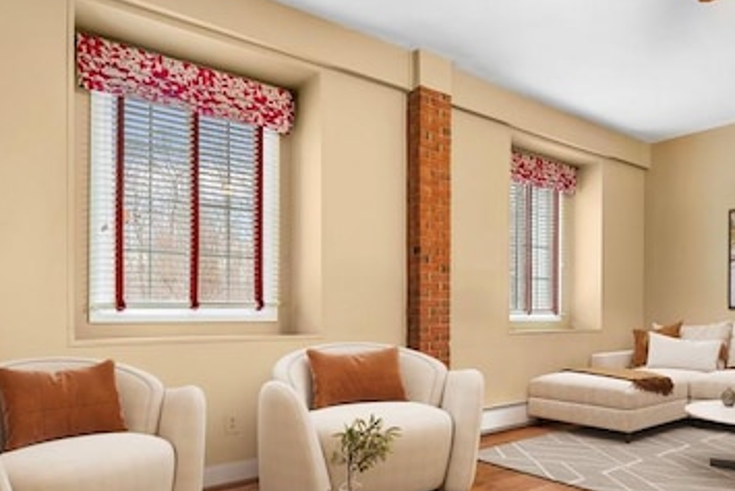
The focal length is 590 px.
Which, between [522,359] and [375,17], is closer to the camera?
[375,17]

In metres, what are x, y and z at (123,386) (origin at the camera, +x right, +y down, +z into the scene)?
(-1.17, 0.70, 2.97)

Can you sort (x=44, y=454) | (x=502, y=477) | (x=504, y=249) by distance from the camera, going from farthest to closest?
(x=504, y=249) > (x=502, y=477) > (x=44, y=454)

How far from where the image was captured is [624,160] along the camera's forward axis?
20.7 ft

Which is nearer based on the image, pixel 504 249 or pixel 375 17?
pixel 375 17

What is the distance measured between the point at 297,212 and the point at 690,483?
10.4ft

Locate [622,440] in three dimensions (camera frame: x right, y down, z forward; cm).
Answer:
(201, 153, 428)

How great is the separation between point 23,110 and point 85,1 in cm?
70

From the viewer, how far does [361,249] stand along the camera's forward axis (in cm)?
430

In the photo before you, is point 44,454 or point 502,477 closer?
point 44,454

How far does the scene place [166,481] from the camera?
2.56 m

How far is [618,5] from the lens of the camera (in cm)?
367

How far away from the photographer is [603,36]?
4088mm

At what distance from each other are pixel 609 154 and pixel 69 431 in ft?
18.0

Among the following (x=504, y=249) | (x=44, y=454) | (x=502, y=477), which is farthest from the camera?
(x=504, y=249)

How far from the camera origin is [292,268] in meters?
4.39

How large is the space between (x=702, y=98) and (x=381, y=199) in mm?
3127

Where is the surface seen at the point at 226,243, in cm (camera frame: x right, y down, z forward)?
(-92, 1, 415)

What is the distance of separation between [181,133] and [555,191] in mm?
3857

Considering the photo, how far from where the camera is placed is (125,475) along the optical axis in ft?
7.86

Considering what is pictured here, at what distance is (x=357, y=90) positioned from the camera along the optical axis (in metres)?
4.39

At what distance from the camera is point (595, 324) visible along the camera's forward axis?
5941 mm

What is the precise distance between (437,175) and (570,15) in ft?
4.64
